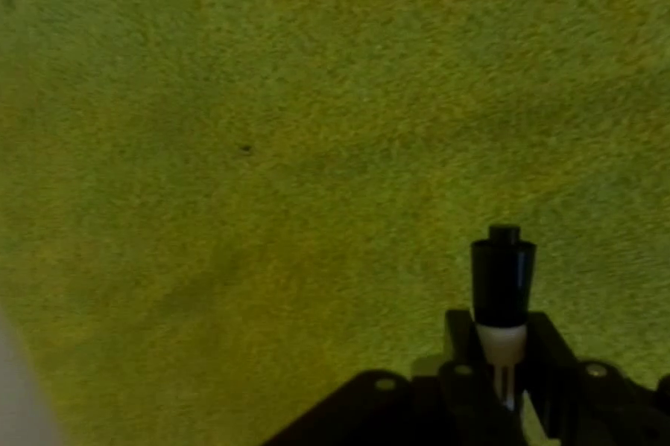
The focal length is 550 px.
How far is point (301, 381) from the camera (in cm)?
24.0
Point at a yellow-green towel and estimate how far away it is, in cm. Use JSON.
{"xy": [233, 164], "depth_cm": 21.1}
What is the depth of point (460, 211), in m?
0.197
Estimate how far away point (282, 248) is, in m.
0.219
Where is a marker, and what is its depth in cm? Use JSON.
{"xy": [501, 254], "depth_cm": 14.9}
